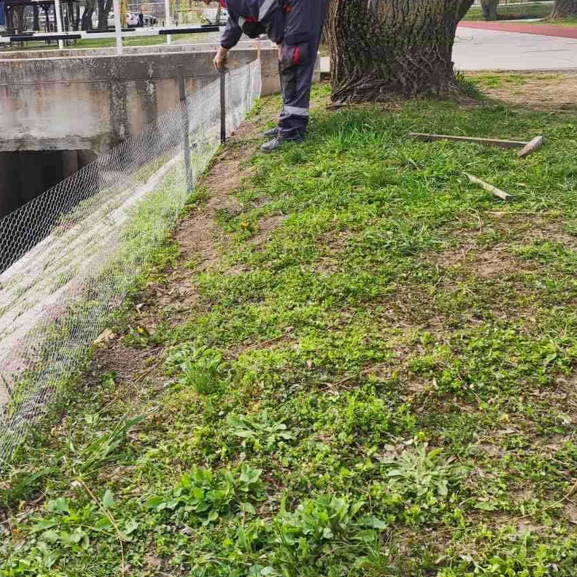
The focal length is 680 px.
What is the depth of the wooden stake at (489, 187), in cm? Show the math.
Edges: (463, 175), (510, 199)
True size ≈ 33.2 cm
Size in the image = √((510 − 463)² + (199 − 175)²) = 53 px
Depth = focal length × true size / size in the image = 680 × 33.2 / 53 = 426.0 cm
